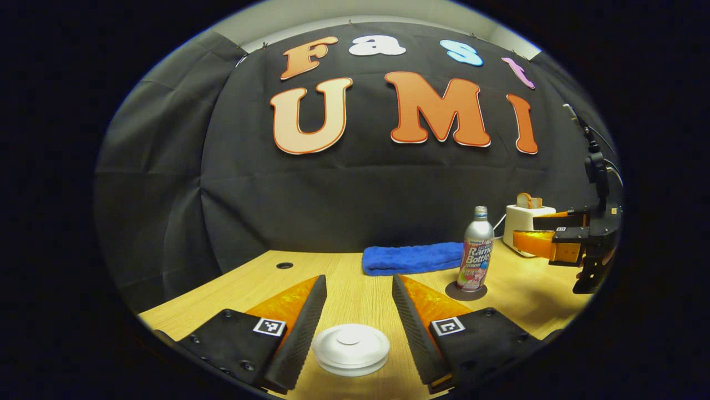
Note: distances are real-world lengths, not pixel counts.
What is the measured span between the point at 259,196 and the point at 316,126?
355 mm

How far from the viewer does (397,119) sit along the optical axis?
0.510m

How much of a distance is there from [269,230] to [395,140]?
580 mm

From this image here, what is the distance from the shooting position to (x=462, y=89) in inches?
17.03

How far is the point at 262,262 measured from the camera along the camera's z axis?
1.704 feet

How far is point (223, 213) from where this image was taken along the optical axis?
22.52 inches

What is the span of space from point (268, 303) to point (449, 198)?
23.20 inches

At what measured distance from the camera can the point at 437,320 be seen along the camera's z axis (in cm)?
6.5

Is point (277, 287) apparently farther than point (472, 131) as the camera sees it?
No

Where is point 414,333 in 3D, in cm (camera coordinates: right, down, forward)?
(3.1, 7.8, 6.6)

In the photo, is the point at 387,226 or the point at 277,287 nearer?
the point at 277,287

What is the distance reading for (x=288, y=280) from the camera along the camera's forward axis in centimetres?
40.0

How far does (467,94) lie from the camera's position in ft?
1.421

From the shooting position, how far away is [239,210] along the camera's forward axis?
593mm

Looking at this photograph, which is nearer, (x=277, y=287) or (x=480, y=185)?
(x=277, y=287)

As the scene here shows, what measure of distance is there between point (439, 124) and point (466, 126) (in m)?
0.104

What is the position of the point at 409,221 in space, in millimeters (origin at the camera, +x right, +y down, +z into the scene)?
(180, 67, 571)

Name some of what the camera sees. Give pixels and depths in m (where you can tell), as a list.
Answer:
- wooden table (355, 286): 0.378 m
- lid (350, 345)
